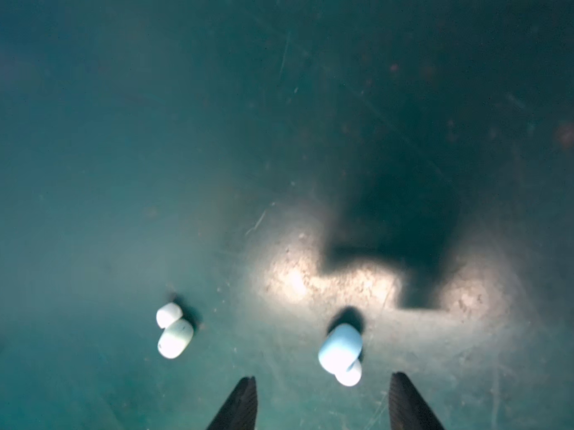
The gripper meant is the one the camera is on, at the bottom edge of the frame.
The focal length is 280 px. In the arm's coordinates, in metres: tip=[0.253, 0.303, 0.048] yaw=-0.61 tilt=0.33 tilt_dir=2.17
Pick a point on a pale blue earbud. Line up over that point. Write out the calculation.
Pale blue earbud: pixel (340, 355)
Where the gripper would land: (343, 344)
Offset right in the picture ≈ -0.001 m
Offset up in the picture ≈ -0.004 m
Picture right, in the arm's axes = (cos(yaw), sin(yaw)) = (cos(-0.61), sin(-0.61)) = (0.820, -0.573)
Picture up, in the arm's axes = (-sin(yaw), cos(yaw)) = (0.573, 0.820)
Move = offset right · picture right + offset up · picture up = -0.001 · (0.820, -0.573) + (-0.004) · (0.573, 0.820) = (-0.003, -0.003) m
New position = tip + move = (0.253, 0.303) + (-0.003, -0.003) = (0.250, 0.300) m
Length of the move = √((-0.003)² + (-0.003)²) = 0.004 m
Lined up before moving (within 0.02 m)? 0.004 < 0.02, so yes
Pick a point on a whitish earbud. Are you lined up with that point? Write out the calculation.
Whitish earbud: pixel (173, 333)
Where the gripper would land: (343, 344)
Offset right in the picture ≈ -0.090 m
Offset up in the picture ≈ -0.016 m (measured in the arm's xy plane; from this camera angle, the point appears above the landing spot)
Picture right, in the arm's axes = (cos(yaw), sin(yaw)) = (cos(-0.61), sin(-0.61)) = (0.820, -0.573)
Picture up, in the arm's axes = (-sin(yaw), cos(yaw)) = (0.573, 0.820)
Move = offset right · picture right + offset up · picture up = -0.090 · (0.820, -0.573) + (-0.016) · (0.573, 0.820) = (-0.083, 0.038) m
New position = tip + move = (0.253, 0.303) + (-0.083, 0.038) = (0.170, 0.341) m
Length of the move = √((-0.083)² + 0.038²) = 0.091 m
Lined up (within 0.02 m)? 0.091 ≥ 0.02, so no
